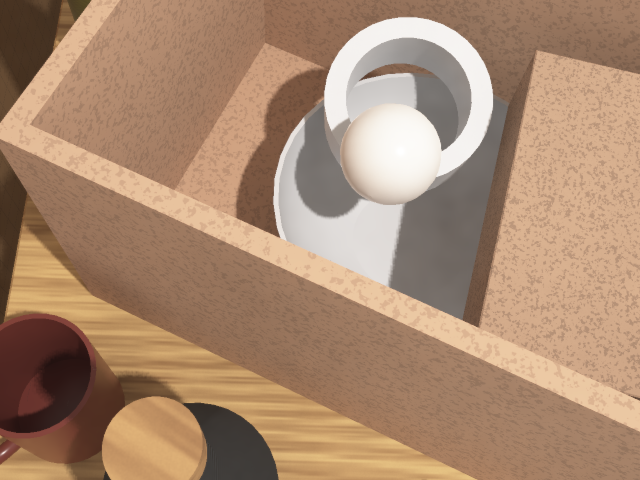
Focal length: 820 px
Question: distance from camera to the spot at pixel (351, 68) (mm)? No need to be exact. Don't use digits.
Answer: four hundred ninety-five millimetres

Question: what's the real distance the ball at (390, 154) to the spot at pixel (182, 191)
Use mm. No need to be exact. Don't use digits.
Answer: two hundred twenty-seven millimetres

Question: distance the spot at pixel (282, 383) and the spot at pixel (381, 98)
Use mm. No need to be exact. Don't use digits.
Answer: two hundred seven millimetres

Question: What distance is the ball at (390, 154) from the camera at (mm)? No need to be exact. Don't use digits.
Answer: four hundred thirty-two millimetres

